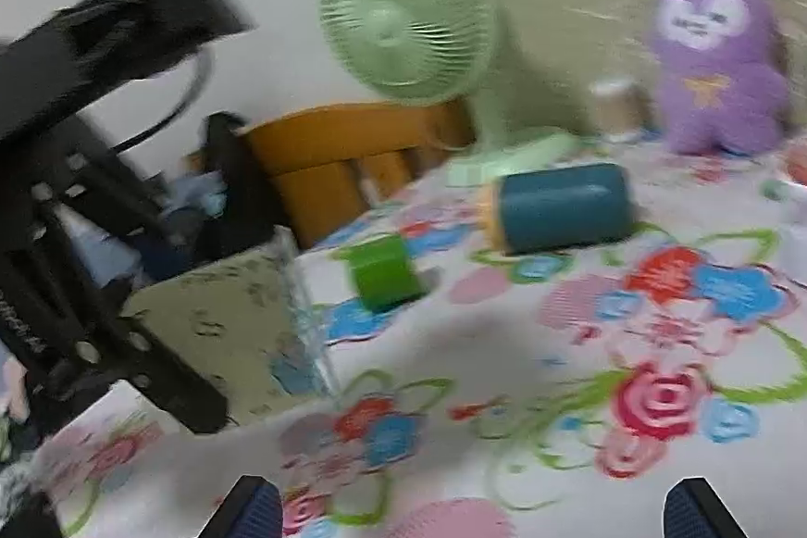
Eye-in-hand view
If the teal canister got shoved toward the green fan, would it move to the right from the camera's view?
no
Pushing the purple plush toy over toward the teal canister: right or left, camera view?
left
Cutting a strip off one side of this photo to lose the purple plush toy but keep the green fan, which side should I cut, left or right?
right
In a Cartesian frame with y pointing up over the image, would subtracting the y of the purple plush toy from the y of the teal canister give a negative or positive number?
negative
